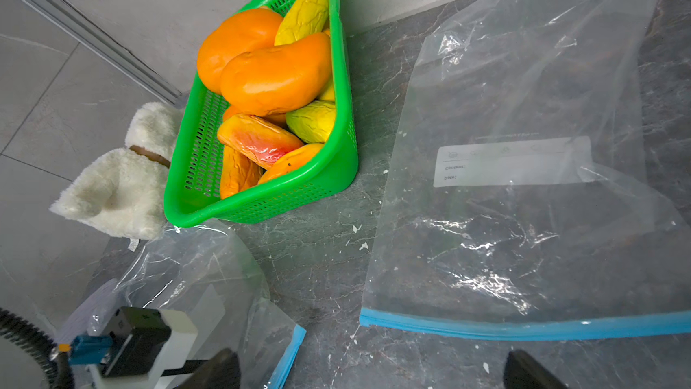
Quick one: lateral offset from the jaws to the green basket at (x=201, y=146)?
=> 0.257 metres to the left
Are your fingers closer to the yellow mango at (x=305, y=20) or the orange mango at (x=256, y=137)?
=> the orange mango
What's the approach distance from the fingertips to the green basket at (x=201, y=146)?
=> 0.327 metres
